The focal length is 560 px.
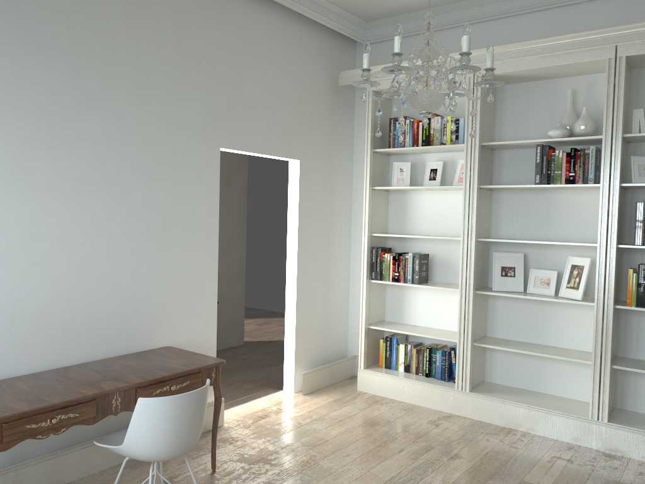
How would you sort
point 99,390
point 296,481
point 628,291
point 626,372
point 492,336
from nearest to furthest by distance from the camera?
point 99,390, point 296,481, point 628,291, point 626,372, point 492,336

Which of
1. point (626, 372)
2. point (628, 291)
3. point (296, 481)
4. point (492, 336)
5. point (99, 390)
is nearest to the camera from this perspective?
point (99, 390)

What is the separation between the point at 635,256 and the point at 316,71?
2920 millimetres

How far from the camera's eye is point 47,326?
3.08 metres

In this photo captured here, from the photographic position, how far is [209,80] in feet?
12.8

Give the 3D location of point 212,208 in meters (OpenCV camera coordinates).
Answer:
(-0.79, -0.24, 3.99)

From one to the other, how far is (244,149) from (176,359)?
1.69 m

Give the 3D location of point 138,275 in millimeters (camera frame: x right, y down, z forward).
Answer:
(-1159, 213, 3527)

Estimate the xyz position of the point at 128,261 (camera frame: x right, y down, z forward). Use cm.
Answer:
(-120, 12, 346)

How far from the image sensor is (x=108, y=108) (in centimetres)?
330

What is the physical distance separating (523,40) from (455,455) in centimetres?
316

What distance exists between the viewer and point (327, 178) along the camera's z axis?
5065 millimetres

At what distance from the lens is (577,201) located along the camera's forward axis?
4.19m

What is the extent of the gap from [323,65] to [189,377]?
305 cm

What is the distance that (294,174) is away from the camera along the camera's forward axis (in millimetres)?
4779

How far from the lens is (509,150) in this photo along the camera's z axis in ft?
14.7

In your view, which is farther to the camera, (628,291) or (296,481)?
(628,291)

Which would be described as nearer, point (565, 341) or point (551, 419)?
point (551, 419)

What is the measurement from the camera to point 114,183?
3.36m

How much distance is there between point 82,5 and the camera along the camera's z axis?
3.15 metres

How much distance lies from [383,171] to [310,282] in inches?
47.6

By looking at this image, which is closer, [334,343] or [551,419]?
[551,419]

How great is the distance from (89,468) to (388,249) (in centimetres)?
291
